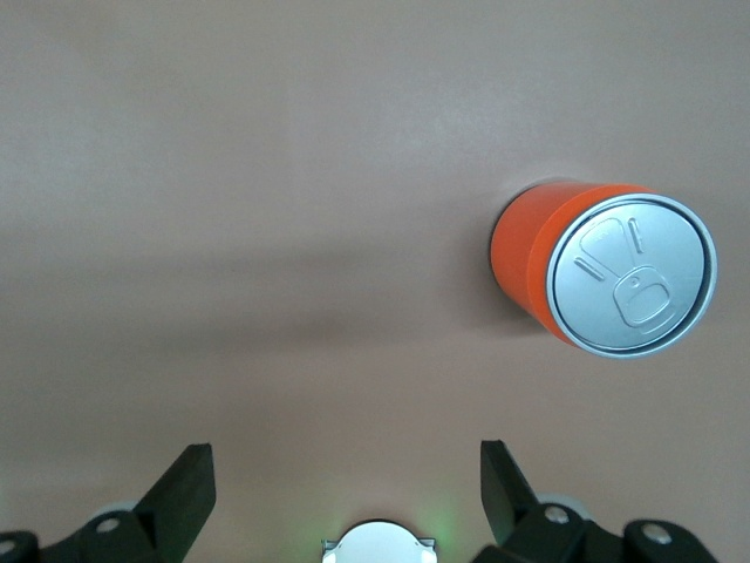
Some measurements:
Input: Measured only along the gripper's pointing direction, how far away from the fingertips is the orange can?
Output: In the gripper's forward direction, the gap from the tips to the orange can measures 27.1 cm.
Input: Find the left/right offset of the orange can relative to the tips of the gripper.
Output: Centering the tool tip on the orange can calls for a sideways translation of 23.2 cm to the right.
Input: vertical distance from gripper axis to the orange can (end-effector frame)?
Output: In gripper coordinates, the vertical delta from the gripper's pointing axis to the orange can is 4.8 cm up.
